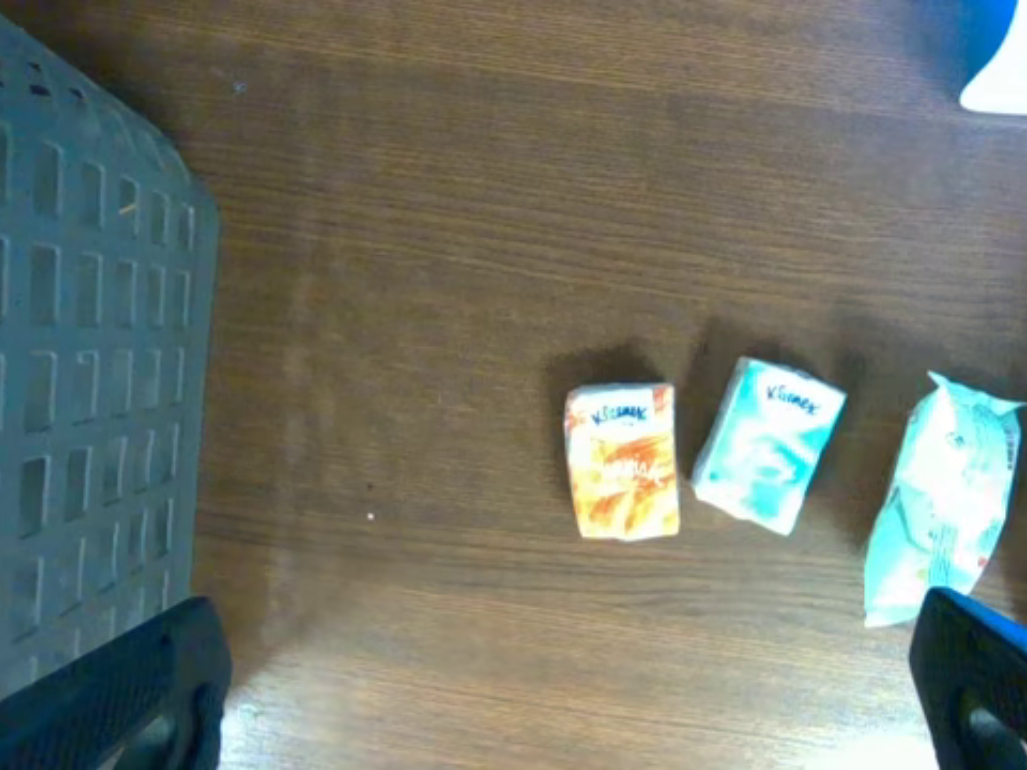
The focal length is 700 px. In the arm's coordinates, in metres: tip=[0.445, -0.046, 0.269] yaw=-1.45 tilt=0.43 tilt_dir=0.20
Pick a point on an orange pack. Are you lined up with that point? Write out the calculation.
Orange pack: pixel (619, 416)
Where the gripper would land: (593, 442)
Gap right in the image: about 0.012 m
Gap up in the image: about 0.014 m
Image right, in the arm's axes = (cos(yaw), sin(yaw)) = (cos(-1.45), sin(-1.45)) = (0.121, -0.993)
Image up, in the arm's axes = (-sin(yaw), cos(yaw)) = (0.993, 0.121)
Move = gap right * image right + gap up * image up = 0.012 * (0.121, -0.993) + 0.014 * (0.993, 0.121) = (0.015, -0.010) m
Goal = tip + move = (0.445, -0.046) + (0.015, -0.010) = (0.460, -0.056) m
Length of the move = sqrt(0.015^2 + (-0.010)^2) = 0.018 m
Lined up (within 0.02 m)? 0.018 < 0.02, so yes
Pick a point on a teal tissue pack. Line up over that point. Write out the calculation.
Teal tissue pack: pixel (779, 407)
Where the gripper would land: (593, 442)
Gap right in the image: about 0.090 m
Gap up in the image: about 0.018 m
Image right, in the arm's axes = (cos(yaw), sin(yaw)) = (cos(-1.45), sin(-1.45)) = (0.121, -0.993)
Image up, in the arm's axes = (-sin(yaw), cos(yaw)) = (0.993, 0.121)
Move = gap right * image right + gap up * image up = 0.090 * (0.121, -0.993) + 0.018 * (0.993, 0.121) = (0.029, -0.087) m
Goal = tip + move = (0.445, -0.046) + (0.029, -0.087) = (0.474, -0.133) m
Length of the move = sqrt(0.029^2 + (-0.087)^2) = 0.092 m
Lined up before the move (within 0.02 m)? 0.092 >= 0.02, so no
